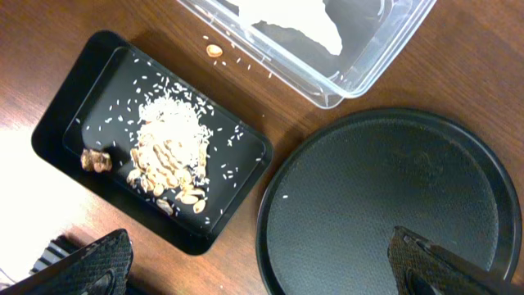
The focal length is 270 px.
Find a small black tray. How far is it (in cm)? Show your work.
Pixel: (111, 65)
Edge pixels: (62, 85), (239, 203)
Size in pixels = sqrt((239 - 62)^2 + (203 - 85)^2) = 213 px
Physical size ≈ 27.4 cm
Depth = focal length * physical size / size in pixels = 270 * 27.4 / 213 = 34.7 cm
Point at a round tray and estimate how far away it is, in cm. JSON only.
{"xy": [394, 168], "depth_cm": 37.7}
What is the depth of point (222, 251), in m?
0.392
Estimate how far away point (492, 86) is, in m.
0.368
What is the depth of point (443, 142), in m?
0.371
